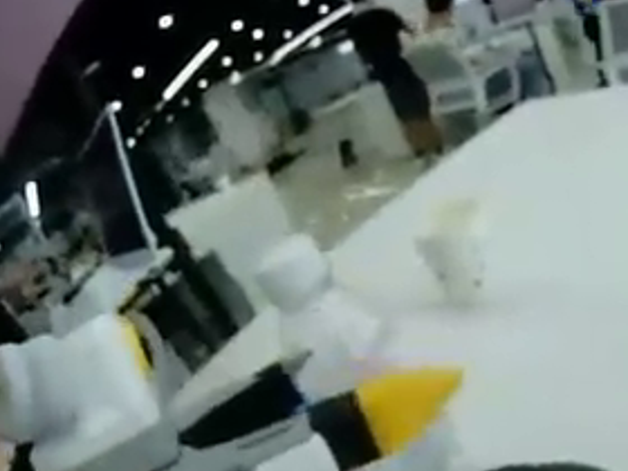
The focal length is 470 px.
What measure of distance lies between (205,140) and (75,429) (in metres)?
5.53

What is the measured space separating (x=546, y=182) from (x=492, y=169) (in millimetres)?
158

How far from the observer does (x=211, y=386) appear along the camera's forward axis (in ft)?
1.84

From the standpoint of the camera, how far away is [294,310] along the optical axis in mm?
228

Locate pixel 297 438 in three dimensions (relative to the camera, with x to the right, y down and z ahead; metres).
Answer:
(-0.009, 0.076, 0.169)

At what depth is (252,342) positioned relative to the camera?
607mm

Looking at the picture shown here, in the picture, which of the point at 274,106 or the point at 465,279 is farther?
the point at 274,106

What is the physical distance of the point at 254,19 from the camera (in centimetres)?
516.1

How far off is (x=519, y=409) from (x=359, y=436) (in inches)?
6.08

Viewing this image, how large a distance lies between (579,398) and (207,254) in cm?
187.3

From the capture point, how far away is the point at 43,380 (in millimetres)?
150

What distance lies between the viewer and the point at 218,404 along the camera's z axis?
0.736ft

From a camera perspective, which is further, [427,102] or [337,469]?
[427,102]

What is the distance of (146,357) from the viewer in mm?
193

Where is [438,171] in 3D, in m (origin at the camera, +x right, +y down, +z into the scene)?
(0.223, -0.121, 0.851)

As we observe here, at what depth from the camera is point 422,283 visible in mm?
500

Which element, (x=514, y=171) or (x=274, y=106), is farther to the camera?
(x=274, y=106)

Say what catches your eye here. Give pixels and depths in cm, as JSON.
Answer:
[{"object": "small paper cup", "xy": [449, 247], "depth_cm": 38.9}, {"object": "bottle", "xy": [319, 303], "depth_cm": 22.6}]
